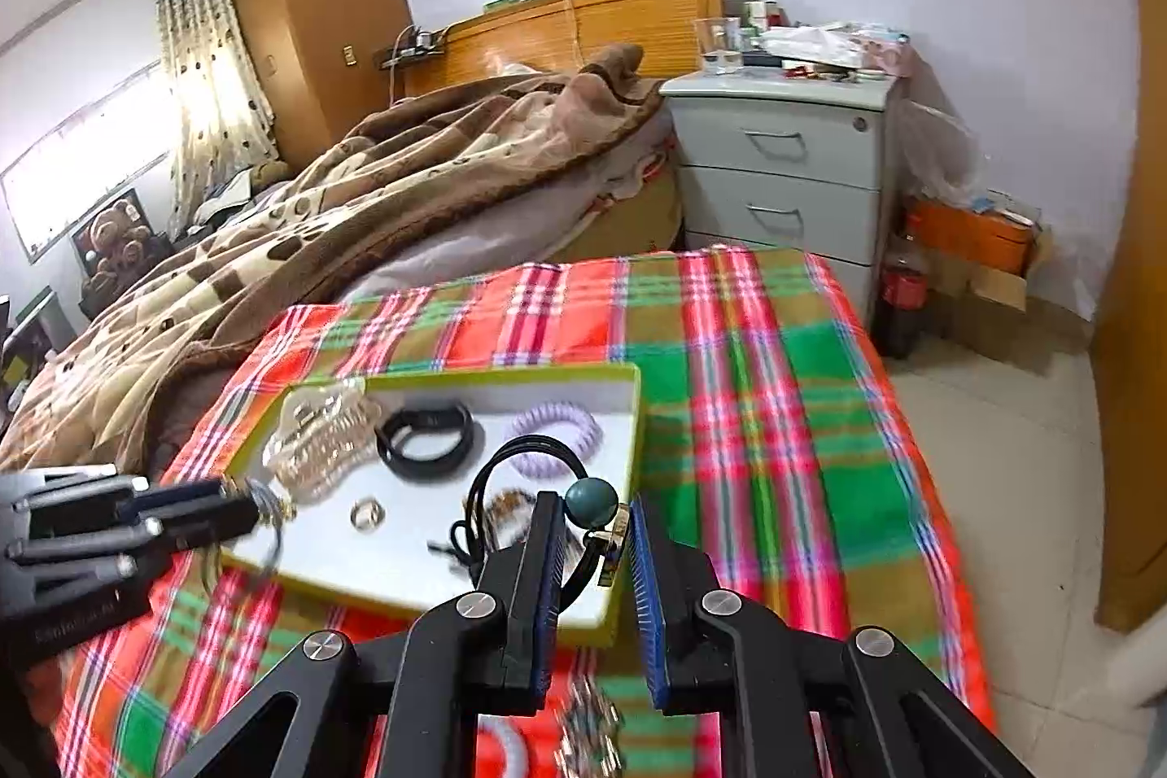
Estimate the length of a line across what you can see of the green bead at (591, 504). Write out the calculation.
Physical span ≈ 1.3 cm
Edges: (591, 478), (591, 529)
Apparent span = 529 - 478 = 51 px
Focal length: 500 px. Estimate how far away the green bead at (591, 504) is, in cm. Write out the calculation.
Depth = focal length * physical span / apparent span = 500 * 1.3 / 51 = 12.7 cm
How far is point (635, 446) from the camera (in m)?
0.24
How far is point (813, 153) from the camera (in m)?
0.71
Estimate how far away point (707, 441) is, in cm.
26.8
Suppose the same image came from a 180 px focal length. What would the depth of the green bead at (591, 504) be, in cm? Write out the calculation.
Depth = focal length * physical span / apparent span = 180 * 1.3 / 51 = 4.6 cm
